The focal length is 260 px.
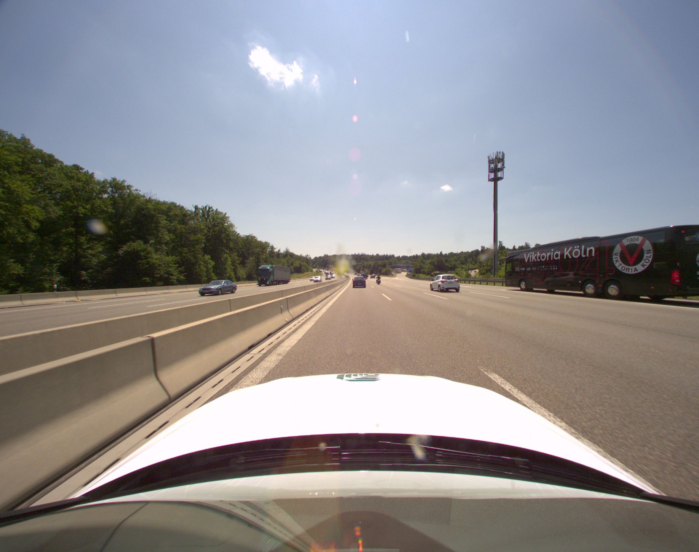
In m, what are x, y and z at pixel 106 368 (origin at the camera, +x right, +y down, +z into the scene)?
(-2.48, 0.93, 2.61)

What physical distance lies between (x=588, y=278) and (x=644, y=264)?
3078mm

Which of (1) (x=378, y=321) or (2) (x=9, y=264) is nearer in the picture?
(1) (x=378, y=321)

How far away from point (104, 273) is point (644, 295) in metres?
72.0

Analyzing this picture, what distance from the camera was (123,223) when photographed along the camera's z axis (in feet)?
184

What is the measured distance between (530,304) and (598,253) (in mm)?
6124

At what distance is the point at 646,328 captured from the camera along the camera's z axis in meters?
6.99

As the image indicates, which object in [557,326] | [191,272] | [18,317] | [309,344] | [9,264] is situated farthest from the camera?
[191,272]

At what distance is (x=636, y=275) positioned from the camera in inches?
501

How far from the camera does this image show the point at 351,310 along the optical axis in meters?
11.9

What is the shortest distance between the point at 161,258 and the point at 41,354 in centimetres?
6538

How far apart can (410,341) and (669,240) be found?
1390 cm

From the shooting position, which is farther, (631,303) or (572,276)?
(572,276)

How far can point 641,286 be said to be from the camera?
12.4 meters

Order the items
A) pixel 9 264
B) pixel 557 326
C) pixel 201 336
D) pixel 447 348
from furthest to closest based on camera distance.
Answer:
pixel 9 264
pixel 557 326
pixel 447 348
pixel 201 336

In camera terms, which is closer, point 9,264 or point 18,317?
point 18,317

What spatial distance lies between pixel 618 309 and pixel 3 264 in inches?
2087

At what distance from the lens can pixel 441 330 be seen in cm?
748

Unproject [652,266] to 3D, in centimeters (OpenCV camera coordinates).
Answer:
(1369, -34, 1200)

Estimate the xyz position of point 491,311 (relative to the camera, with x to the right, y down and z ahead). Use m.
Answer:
(5.72, 1.51, 10.88)

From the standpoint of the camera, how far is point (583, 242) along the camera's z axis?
15.8 meters

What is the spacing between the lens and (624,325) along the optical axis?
295 inches

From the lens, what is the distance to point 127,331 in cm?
483
